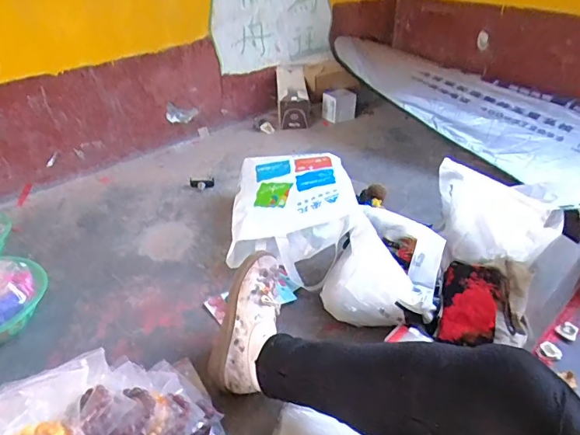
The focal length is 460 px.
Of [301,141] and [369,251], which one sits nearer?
[369,251]

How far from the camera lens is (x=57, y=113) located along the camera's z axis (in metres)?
1.294

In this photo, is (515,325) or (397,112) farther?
(397,112)

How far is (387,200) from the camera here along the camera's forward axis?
125.1 cm

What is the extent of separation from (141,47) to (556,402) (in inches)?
58.96

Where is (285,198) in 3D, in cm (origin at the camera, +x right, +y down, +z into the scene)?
(-1.0, -4.4, 105.0)

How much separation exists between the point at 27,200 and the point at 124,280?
507mm

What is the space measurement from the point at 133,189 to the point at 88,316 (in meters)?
0.522

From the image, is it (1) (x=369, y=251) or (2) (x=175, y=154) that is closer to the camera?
(1) (x=369, y=251)

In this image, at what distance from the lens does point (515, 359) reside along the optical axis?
487mm

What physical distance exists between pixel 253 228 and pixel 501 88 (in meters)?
1.131

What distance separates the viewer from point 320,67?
1735 mm

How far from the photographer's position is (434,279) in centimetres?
84.4

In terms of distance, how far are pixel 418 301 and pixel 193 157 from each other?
3.260ft

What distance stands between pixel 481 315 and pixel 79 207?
104.9cm

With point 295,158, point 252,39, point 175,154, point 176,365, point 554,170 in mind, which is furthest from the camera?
point 252,39

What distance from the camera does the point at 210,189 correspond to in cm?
134.2

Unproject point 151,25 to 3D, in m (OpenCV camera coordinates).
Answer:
(-0.438, -0.611, 1.448)

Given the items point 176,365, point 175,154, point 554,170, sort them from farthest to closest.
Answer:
1. point 175,154
2. point 554,170
3. point 176,365

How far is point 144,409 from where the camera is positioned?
0.630 m

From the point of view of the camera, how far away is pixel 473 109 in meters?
1.558

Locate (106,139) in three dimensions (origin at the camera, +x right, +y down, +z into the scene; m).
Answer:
(-0.571, -0.244, 1.424)

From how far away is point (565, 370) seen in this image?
39.38 inches
